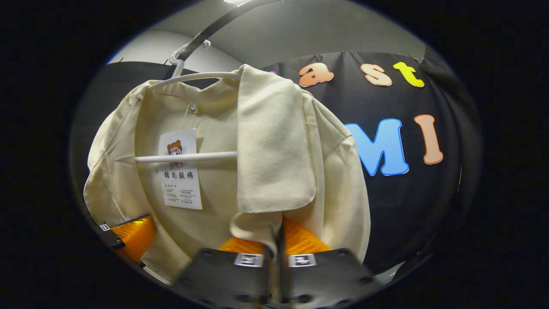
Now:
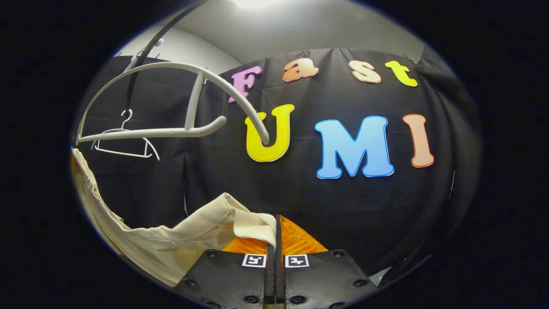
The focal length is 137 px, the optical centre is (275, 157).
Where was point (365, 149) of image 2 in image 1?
[382, 150]
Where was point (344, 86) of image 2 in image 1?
[359, 90]
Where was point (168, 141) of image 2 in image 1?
hidden
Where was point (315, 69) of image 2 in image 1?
[331, 74]
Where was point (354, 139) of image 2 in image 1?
[372, 141]
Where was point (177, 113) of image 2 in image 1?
hidden
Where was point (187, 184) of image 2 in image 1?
hidden
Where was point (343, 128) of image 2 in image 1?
[362, 131]
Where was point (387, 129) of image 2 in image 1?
[401, 131]
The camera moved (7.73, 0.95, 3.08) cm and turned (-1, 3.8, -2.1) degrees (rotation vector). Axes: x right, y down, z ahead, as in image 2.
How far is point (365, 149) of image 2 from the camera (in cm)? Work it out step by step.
In image 1: (382, 150)
Lens distortion: too large to triangulate
Estimated depth ≈ 44.9 cm
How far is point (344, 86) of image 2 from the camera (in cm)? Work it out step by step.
In image 1: (359, 90)
Lens distortion: too large to triangulate
Estimated depth ≈ 52.8 cm
